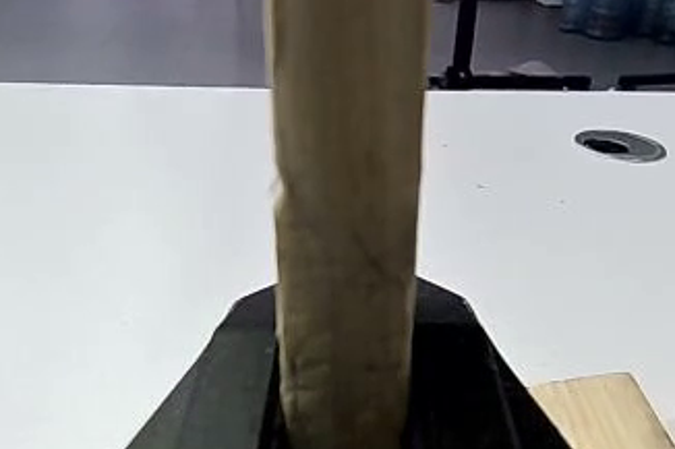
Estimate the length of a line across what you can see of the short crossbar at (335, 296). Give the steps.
True span: about 1.3 cm
Edge pixels: (276, 296), (415, 296)
Span in the image = 415 - 276 = 139 px
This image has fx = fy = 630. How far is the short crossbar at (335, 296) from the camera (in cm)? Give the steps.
Depth = focal length * true span / span in the image = 630 * 1.3 / 139 = 5.9 cm
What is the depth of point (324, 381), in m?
0.062
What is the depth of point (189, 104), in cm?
45.6
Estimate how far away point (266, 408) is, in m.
0.065
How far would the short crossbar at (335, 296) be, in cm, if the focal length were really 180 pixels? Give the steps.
Depth = focal length * true span / span in the image = 180 * 1.3 / 139 = 1.7 cm
